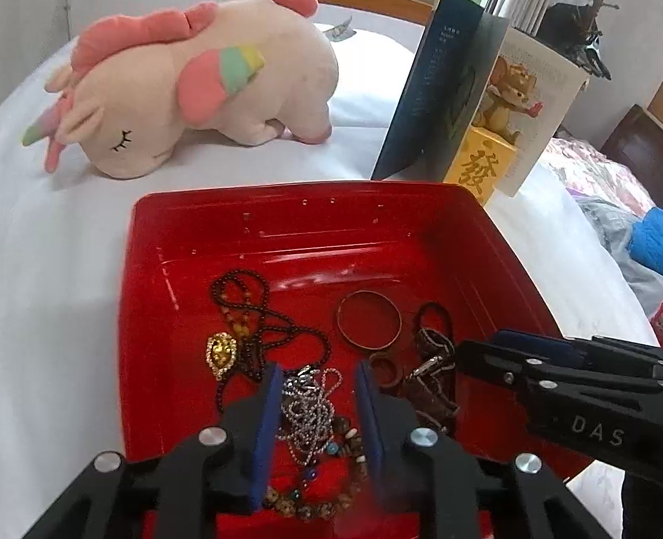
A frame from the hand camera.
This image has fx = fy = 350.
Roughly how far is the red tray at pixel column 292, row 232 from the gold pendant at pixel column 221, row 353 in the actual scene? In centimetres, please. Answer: Approximately 10.4 cm
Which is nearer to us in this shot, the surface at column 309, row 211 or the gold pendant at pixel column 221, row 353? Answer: The gold pendant at pixel column 221, row 353
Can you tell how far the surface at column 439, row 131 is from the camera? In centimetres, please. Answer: Approximately 35.2 cm
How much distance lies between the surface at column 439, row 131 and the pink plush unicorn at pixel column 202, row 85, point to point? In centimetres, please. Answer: Approximately 24.9 cm
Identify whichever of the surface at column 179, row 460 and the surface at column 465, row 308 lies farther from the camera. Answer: The surface at column 465, row 308
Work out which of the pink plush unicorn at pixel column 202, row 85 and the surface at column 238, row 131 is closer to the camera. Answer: The pink plush unicorn at pixel column 202, row 85
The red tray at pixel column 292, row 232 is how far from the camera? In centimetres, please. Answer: Approximately 25.9 cm
